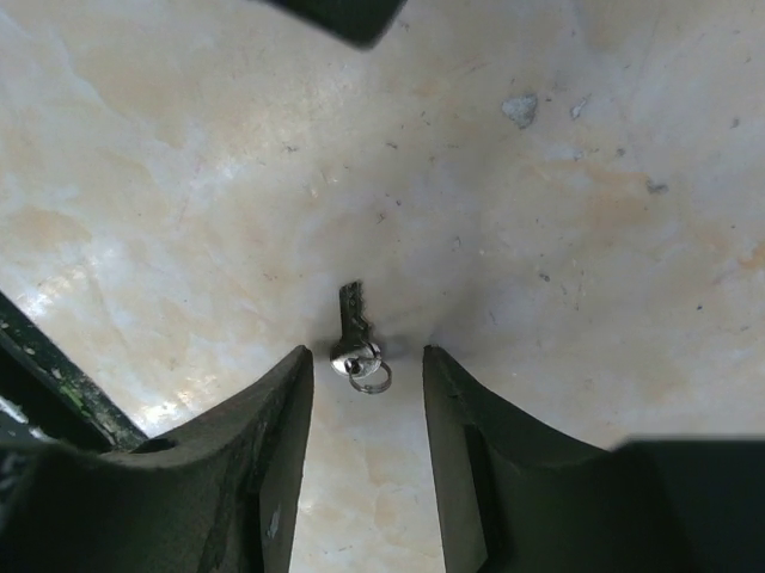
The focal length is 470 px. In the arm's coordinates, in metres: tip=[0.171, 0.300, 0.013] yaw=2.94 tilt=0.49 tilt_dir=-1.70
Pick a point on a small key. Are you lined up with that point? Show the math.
Small key: at (356, 357)
Going straight down, the gripper lands at: (371, 349)
Gap right in the image ≈ -0.004 m
Gap up in the image ≈ -0.003 m
Image right, in the arm's axes = (cos(yaw), sin(yaw)) = (cos(2.94), sin(2.94)) = (-0.980, 0.200)
Image up, in the arm's axes = (-sin(yaw), cos(yaw)) = (-0.200, -0.980)
Move = gap right × image right + gap up × image up = -0.004 × (-0.980, 0.200) + (-0.003) × (-0.200, -0.980) = (0.005, 0.002) m
Target = tip + move = (0.171, 0.300) + (0.005, 0.002) = (0.176, 0.302) m
Distance to move = √(0.005² + 0.002²) = 0.005 m
Lined up (within 0.02 m)? 0.005 < 0.02, so yes
